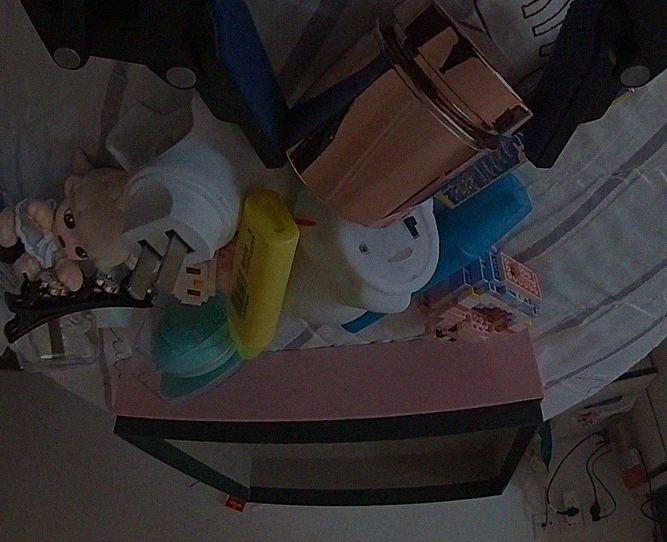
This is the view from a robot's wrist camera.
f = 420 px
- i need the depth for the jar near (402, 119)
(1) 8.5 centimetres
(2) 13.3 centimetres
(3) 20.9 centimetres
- 1
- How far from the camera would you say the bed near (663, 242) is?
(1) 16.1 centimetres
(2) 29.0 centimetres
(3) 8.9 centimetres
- 1
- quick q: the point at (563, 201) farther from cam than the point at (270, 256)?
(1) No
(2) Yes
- 2
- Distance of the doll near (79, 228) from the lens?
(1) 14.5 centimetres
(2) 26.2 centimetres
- 1
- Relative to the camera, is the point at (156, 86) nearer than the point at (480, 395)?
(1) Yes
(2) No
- 1
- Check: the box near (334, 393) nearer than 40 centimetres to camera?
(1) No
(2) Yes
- 2
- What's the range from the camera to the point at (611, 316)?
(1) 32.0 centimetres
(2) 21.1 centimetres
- 2
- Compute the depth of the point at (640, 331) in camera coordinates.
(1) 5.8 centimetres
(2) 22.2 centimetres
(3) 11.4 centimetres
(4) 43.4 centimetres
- 2
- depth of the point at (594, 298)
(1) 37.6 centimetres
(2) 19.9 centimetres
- 2
